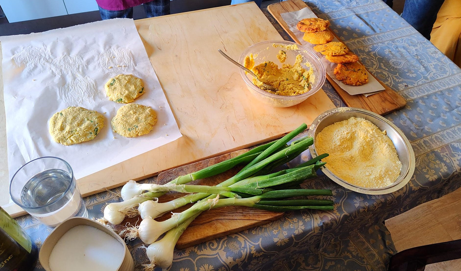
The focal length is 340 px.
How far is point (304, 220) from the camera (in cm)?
52.6
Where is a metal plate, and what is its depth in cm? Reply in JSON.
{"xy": [382, 125], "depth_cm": 61.2}
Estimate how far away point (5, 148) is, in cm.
59.1
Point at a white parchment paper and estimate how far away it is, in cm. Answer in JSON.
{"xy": [326, 63], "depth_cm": 75.9}
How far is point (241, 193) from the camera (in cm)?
52.6
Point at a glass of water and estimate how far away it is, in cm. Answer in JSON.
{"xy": [47, 191], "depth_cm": 48.6}
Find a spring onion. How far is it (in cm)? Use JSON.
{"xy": [177, 219], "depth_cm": 48.8}
